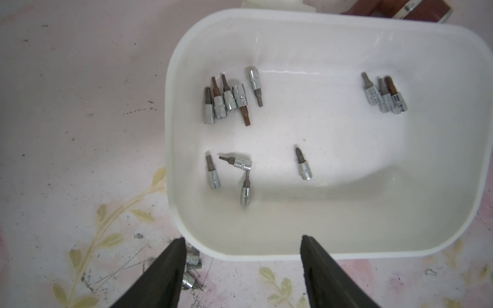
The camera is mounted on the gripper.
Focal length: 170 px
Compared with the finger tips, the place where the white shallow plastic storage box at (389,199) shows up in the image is higher.
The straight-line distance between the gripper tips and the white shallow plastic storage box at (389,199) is 19 centimeters.
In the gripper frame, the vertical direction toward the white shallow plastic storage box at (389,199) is down.
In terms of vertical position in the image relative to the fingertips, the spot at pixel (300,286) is further down.
